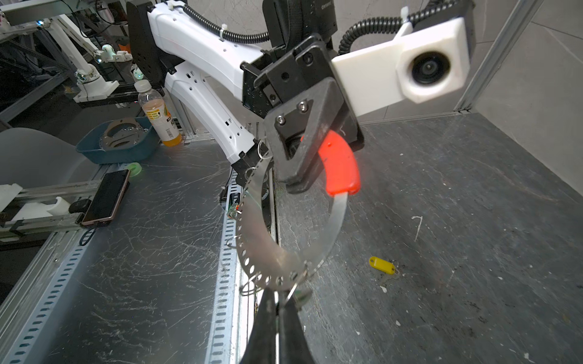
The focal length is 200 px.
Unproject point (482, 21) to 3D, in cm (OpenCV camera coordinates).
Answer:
(58.9, -43.5, 59.1)

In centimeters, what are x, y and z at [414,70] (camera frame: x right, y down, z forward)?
(8.7, -6.7, 13.1)

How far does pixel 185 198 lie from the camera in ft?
1.861

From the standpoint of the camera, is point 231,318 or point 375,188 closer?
point 231,318

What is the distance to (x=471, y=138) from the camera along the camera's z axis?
2.040 feet

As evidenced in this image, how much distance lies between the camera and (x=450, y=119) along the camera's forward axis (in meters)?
0.689

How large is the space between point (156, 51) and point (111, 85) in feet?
3.276

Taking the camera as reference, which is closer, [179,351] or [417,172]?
[179,351]

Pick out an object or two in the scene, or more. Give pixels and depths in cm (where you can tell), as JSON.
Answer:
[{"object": "blurred green key", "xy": [302, 296]}, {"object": "keyring", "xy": [249, 220]}, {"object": "yellow key", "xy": [381, 266], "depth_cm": 41.0}]

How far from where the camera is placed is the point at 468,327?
343 millimetres

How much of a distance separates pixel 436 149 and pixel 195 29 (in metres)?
0.677

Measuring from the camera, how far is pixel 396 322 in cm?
35.5

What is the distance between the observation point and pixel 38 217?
21.91 inches

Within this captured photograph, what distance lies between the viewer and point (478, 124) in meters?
0.659

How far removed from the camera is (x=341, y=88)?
153 millimetres

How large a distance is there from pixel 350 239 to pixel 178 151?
1.965 ft

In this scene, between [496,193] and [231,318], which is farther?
[496,193]

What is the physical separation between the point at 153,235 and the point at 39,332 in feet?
0.781
